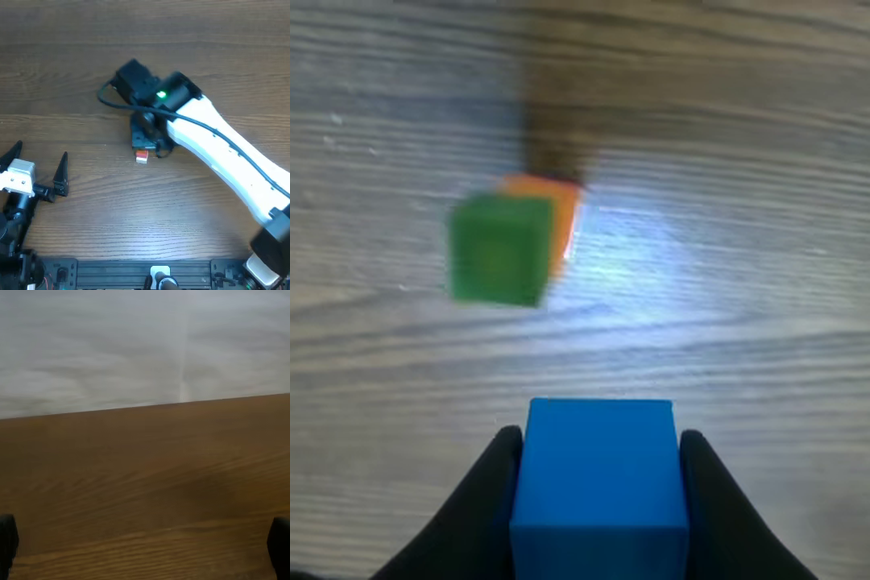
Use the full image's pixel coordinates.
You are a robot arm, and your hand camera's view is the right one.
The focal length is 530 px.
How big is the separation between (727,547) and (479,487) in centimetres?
3.6

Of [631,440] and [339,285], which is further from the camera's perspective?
[339,285]

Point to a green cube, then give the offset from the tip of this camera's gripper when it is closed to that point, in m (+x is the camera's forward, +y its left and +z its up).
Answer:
(499,250), offset (0.043, 0.025, 0.042)

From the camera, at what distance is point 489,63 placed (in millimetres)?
223

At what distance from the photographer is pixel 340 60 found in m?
0.227

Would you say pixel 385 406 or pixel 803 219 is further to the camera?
pixel 385 406

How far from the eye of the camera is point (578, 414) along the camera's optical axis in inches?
3.58

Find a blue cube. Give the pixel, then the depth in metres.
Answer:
(600,459), 0.084 metres

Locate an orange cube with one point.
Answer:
[566,212]

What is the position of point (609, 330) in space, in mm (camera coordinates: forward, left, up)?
(262, -15, -20)

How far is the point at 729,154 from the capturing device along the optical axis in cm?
22.7

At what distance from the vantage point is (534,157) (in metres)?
0.234

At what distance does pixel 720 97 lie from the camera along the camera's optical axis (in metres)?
0.220

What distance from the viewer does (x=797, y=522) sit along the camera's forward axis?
11.76 inches

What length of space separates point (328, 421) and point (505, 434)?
24.0 cm

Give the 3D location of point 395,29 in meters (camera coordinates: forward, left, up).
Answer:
(0.222, 0.076, 0.108)

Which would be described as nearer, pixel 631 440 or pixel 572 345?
pixel 631 440

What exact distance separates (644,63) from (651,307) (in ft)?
0.357

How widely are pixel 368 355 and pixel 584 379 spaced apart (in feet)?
0.370

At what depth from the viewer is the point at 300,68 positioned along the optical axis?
22.9 cm
